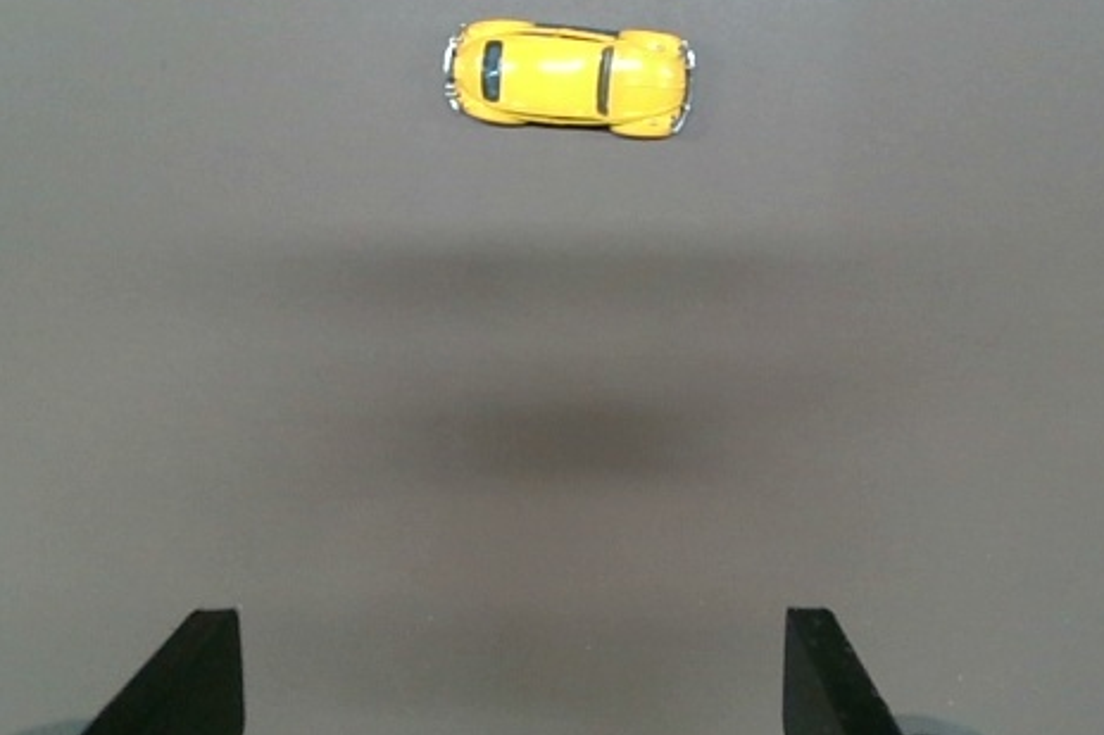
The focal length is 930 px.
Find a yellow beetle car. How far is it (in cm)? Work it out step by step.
Location: (515, 72)
Edges: (445, 68), (687, 86)
Apparent size = √((687 − 445)² + (86 − 68)²) = 243 px
True size ≈ 11.0 cm
Depth = focal length × true size ÷ apparent size = 930 × 11.0 ÷ 243 = 42.1 cm
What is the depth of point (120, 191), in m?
0.444
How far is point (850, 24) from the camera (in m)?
0.424
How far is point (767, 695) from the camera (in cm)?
50.2
